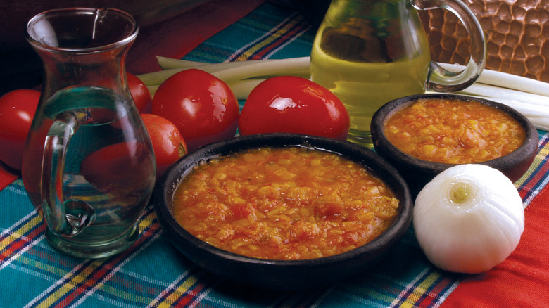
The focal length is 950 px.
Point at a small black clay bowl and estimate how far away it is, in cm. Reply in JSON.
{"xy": [268, 266], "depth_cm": 61.2}
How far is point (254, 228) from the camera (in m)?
0.66
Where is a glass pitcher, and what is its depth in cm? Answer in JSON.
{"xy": [87, 134], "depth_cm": 63.7}
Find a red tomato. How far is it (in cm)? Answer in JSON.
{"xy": [293, 110], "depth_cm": 78.9}
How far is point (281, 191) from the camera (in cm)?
69.8
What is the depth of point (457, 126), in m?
0.77
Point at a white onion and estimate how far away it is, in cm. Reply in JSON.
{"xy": [468, 219], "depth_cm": 65.1}
